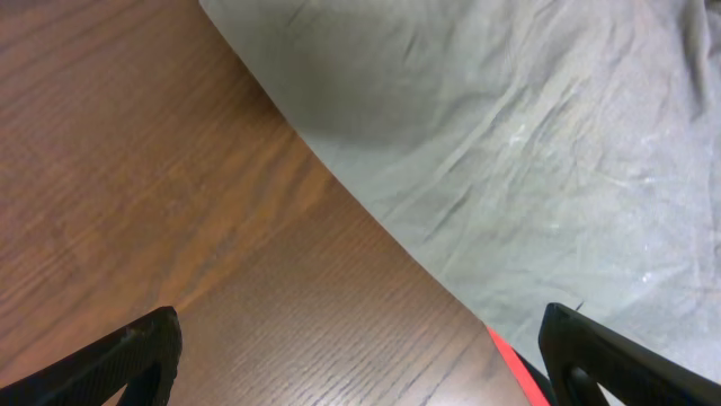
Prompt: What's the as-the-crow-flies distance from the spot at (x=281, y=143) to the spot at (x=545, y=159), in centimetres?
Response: 18.7 centimeters

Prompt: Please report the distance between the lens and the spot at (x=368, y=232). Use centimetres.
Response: 26.9 centimeters

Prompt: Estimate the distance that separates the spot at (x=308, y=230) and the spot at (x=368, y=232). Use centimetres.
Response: 4.4 centimeters

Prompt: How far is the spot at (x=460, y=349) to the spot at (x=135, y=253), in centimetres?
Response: 24.4 centimeters

